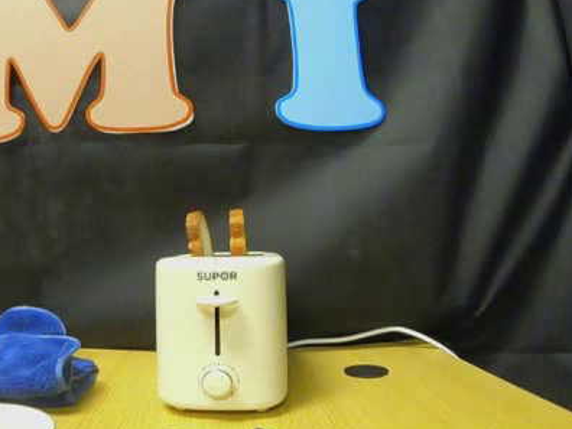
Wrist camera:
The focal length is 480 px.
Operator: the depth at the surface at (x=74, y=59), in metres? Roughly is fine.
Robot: approximately 0.63 metres
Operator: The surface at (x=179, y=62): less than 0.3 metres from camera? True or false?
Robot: false
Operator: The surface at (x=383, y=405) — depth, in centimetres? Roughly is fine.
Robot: approximately 42 centimetres
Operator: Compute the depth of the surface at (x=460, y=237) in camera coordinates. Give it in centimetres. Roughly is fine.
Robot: approximately 67 centimetres
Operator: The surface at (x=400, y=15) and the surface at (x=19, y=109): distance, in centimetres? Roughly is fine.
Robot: approximately 64 centimetres
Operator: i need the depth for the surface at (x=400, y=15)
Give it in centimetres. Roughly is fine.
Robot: approximately 70 centimetres
